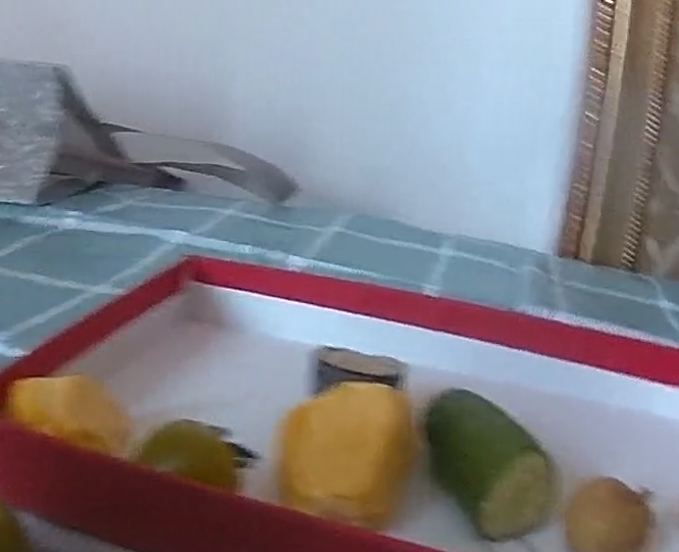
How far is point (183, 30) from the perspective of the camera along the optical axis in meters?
0.847

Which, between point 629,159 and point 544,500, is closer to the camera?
point 544,500

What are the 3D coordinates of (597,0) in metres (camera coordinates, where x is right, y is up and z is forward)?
(0.246, 0.262, 0.654)

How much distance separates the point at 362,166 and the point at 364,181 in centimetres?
1.6

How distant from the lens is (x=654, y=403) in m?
0.348

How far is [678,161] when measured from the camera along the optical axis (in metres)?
0.683

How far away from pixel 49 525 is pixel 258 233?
380mm

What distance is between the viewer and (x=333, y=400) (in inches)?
10.03

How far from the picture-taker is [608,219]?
2.311 ft

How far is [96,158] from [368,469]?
502 mm

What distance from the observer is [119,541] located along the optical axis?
0.217 metres

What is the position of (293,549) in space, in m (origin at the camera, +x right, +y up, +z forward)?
(-0.012, -0.074, 0.198)

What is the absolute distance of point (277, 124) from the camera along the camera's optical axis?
85.4 centimetres

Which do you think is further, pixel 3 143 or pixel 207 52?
pixel 207 52

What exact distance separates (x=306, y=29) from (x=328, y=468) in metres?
0.674

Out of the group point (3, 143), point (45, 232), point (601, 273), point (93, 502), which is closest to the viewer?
point (93, 502)

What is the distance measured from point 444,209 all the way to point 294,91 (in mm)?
211

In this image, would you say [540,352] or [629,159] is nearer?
[540,352]

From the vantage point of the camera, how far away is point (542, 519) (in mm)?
260

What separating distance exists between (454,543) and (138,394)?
0.150 meters

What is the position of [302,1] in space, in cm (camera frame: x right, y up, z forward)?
(-3.4, 30.7, 81.3)

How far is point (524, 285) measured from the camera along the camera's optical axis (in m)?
0.552

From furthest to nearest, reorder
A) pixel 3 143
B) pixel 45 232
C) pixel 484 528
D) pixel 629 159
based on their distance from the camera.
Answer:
pixel 629 159, pixel 3 143, pixel 45 232, pixel 484 528
